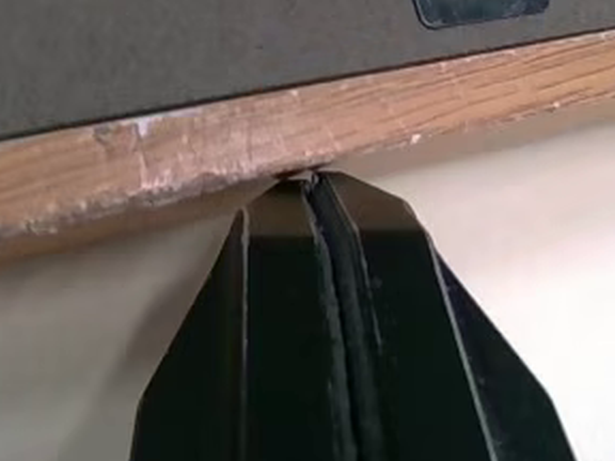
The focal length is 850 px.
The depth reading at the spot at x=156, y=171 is 8.8 cm.
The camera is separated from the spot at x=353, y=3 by 10.3 cm.
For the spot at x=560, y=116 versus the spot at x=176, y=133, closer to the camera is the spot at x=176, y=133.
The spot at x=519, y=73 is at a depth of 10.7 cm.
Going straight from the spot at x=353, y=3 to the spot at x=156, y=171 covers 3.4 cm.
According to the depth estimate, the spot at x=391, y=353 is 6.8 cm from the camera.
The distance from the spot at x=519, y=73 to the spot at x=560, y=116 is 1.0 cm.
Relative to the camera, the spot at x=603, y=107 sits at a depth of 11.6 cm.
